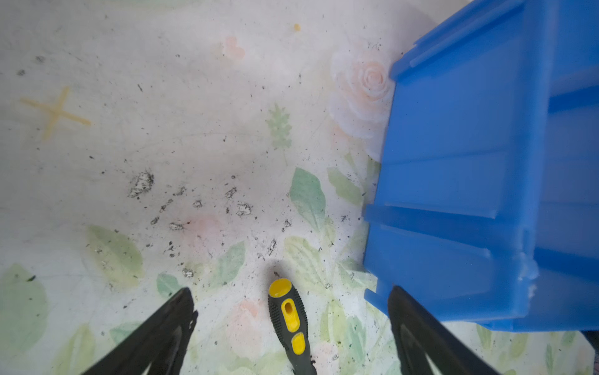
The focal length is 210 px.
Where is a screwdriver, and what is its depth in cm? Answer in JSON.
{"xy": [285, 306], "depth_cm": 15.3}
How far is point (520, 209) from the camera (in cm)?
10.0
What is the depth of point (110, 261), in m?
0.134
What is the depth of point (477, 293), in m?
0.107
